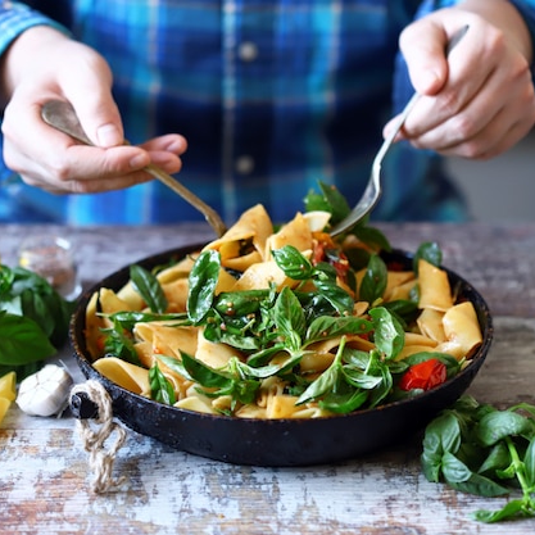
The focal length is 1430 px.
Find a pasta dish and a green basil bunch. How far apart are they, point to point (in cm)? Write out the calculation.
Pasta dish: pixel (285, 325), depth ≈ 91.4 cm
Green basil bunch: pixel (513, 457), depth ≈ 87.6 cm
Offset across the image ≈ 16.1 cm
Depth offset = 91.4 - 87.6 = 3.8 cm
Distance = sqrt(offset across the image^2 + depth offset^2) = sqrt(16.1^2 + 3.8^2) = 16.5 cm
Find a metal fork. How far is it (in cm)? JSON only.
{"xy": [379, 159], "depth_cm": 108.7}
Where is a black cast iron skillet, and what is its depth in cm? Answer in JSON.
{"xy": [275, 433], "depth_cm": 87.6}
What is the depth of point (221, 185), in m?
1.381
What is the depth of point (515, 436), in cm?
90.0
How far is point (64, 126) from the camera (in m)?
1.046
